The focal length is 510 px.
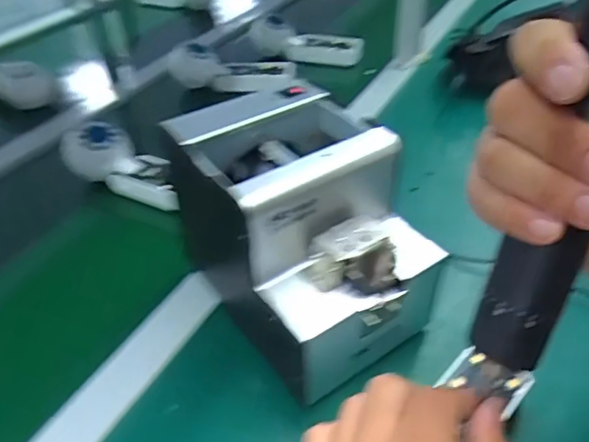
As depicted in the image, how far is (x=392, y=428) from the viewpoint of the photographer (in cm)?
21.1

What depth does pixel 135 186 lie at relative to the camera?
0.538m

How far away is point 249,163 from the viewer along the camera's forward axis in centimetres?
39.1

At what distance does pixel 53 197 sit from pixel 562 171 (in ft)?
1.759

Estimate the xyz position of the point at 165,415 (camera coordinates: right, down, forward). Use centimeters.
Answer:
(-8.9, 13.3, 35.4)

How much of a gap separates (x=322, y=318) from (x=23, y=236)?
0.436m

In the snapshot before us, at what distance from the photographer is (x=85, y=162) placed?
0.542m

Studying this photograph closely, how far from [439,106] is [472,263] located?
28.8 centimetres

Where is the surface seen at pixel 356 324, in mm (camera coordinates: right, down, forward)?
(41, 67, 333)

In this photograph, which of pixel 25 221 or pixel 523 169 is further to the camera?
pixel 25 221

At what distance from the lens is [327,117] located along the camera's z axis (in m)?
0.393

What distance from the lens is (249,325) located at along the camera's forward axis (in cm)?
40.1

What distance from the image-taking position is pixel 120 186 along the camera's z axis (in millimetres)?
549

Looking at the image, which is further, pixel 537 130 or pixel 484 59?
pixel 484 59

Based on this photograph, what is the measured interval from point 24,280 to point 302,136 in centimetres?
41.3

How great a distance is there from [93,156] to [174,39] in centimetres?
64.7

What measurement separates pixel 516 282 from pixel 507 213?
0.036m

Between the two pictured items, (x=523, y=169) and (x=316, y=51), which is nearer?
(x=523, y=169)

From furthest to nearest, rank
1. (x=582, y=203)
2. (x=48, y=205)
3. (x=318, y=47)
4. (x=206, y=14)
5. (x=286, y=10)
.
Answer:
1. (x=286, y=10)
2. (x=206, y=14)
3. (x=318, y=47)
4. (x=48, y=205)
5. (x=582, y=203)

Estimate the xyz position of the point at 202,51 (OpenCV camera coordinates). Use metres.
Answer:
(-0.126, -0.233, 0.706)

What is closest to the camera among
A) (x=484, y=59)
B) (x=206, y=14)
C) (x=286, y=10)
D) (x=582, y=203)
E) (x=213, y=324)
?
(x=582, y=203)

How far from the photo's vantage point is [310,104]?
15.25 inches

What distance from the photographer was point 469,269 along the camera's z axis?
455 millimetres
